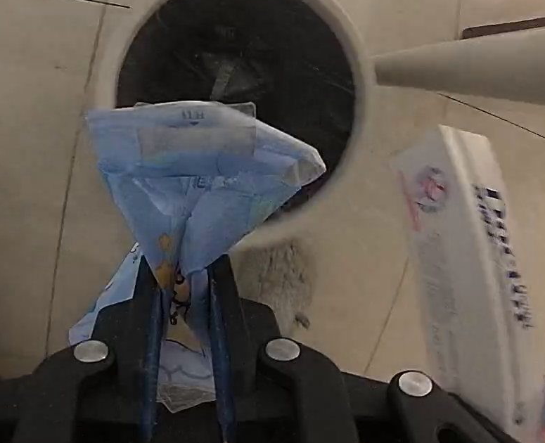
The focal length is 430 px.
[request] Which is further into the scene, the bin at 347,29 or the blue wrapper at 178,170?
[reply] bin
[request] What's the z-distance of the point at 335,252 from the camera, in millimeters? Leave out the unit.
[reply] 721
[request] At what distance from the camera does the point at 362,76 appear, in millimeters? Leave out the unit.
[reply] 387
[request] What's the distance from my viewpoint to the point at 22,332, in millimeters? Leave out the unit.
[reply] 610
[request] What's the depth of the point at 382,14 in this frame, in millimeters? Leave out the unit.
[reply] 640
[request] Is the point at 540,123 or is the point at 382,405 the farther one from the camera?
[reply] point at 540,123
[request] what's the real distance the blue wrapper at 178,170 to the point at 382,405
Give it in millimeters. Leave out the unit.
[reply] 71
